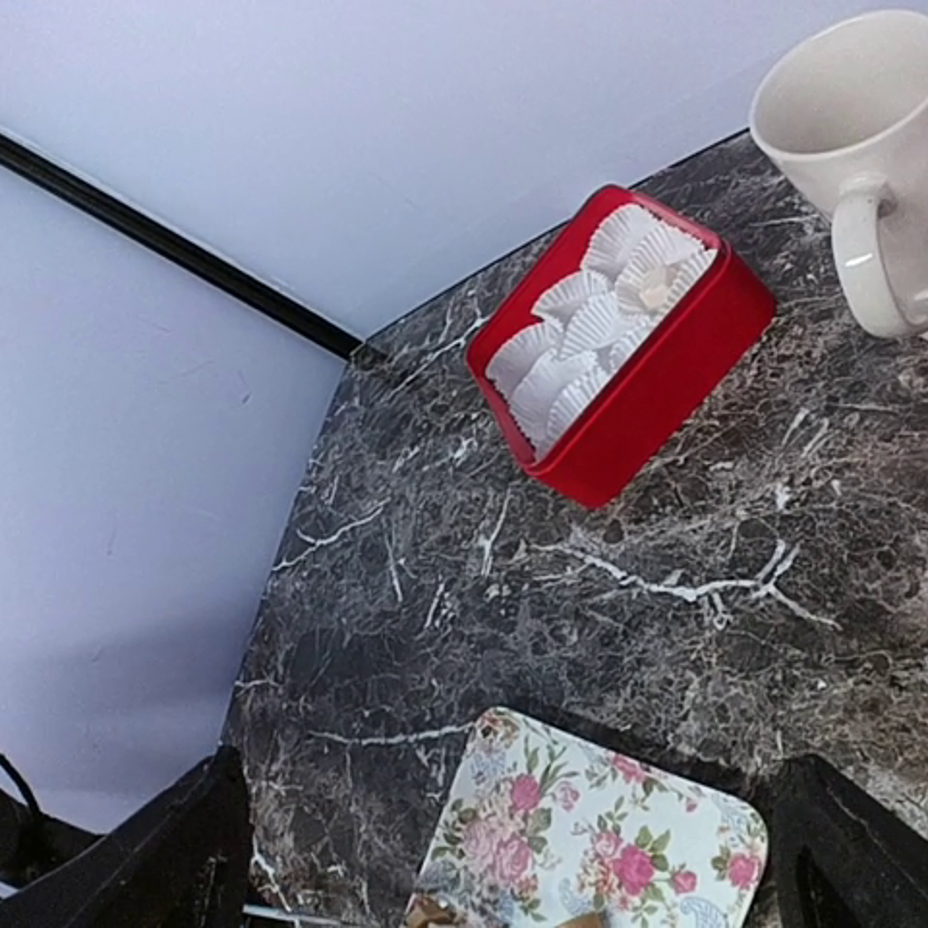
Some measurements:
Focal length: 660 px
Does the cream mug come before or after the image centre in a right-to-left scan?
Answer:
before
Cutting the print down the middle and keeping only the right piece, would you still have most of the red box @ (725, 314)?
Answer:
yes
